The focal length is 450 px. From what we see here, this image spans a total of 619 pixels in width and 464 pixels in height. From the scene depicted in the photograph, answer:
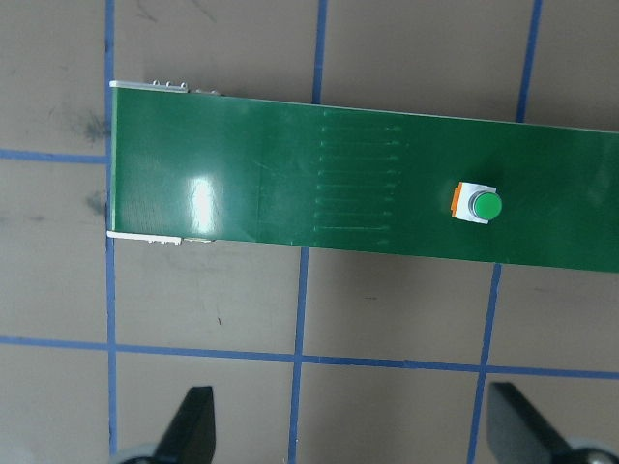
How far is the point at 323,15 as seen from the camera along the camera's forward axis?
511 mm

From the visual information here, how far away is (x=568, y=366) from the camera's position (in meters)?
0.580

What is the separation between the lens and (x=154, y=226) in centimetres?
48.0

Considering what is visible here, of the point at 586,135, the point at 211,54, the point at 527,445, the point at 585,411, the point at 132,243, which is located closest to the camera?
the point at 527,445

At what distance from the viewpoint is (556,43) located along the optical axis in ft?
1.691

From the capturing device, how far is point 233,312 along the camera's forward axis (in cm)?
56.9

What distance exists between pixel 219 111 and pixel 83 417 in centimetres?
44.6

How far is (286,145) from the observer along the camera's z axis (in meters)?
0.467

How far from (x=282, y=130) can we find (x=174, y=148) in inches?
4.53

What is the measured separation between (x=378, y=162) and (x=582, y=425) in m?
0.459

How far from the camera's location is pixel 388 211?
0.478m

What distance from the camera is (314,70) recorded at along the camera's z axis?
1.708ft

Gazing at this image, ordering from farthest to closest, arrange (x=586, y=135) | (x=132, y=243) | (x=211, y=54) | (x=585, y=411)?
1. (x=585, y=411)
2. (x=132, y=243)
3. (x=211, y=54)
4. (x=586, y=135)

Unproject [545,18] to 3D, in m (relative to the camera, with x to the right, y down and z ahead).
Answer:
(0.265, -0.242, 0.511)

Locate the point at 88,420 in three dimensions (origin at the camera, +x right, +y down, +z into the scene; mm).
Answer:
(-302, 255, 593)

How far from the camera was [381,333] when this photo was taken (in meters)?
0.573

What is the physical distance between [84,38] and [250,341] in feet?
1.356

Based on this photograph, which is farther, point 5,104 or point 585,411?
point 585,411

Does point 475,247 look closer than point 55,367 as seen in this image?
Yes

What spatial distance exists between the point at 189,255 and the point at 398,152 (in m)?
0.284

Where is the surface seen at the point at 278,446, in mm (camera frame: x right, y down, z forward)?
(-50, 291, 599)

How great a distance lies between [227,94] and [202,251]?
19.3 cm

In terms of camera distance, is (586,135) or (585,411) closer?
(586,135)
